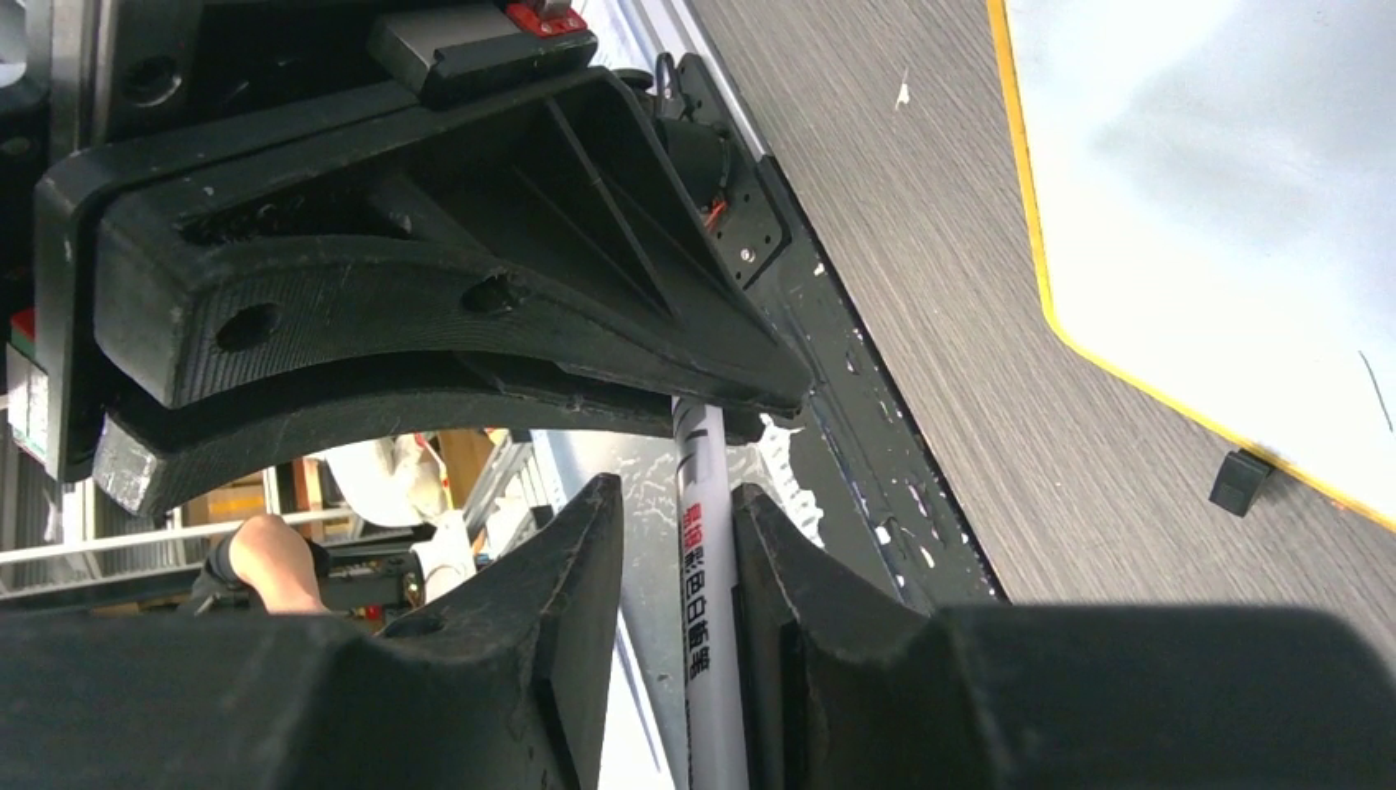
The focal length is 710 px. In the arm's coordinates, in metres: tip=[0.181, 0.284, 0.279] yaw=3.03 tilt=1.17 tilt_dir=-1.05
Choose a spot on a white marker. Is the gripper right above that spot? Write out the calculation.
White marker: at (700, 435)
Where the gripper would land: (1178, 432)
Offset right in the image ≈ 0.012 m (measured in the arm's xy plane; from this camera angle, the point appears left of the landing spot)
Offset up in the image ≈ 0.012 m
Image right, in the arm's axes = (cos(yaw), sin(yaw)) = (cos(3.03), sin(3.03)) = (-0.994, 0.111)
Image up, in the arm's axes = (-sin(yaw), cos(yaw)) = (-0.111, -0.994)
Move = offset right × image right + offset up × image up = 0.012 × (-0.994, 0.111) + 0.012 × (-0.111, -0.994) = (-0.013, -0.011) m
New position = tip + move = (0.181, 0.284) + (-0.013, -0.011) = (0.168, 0.273) m
Distance to move = √((-0.013)² + (-0.011)²) = 0.017 m
Lined up (within 0.02 m)? 0.017 < 0.02, so yes
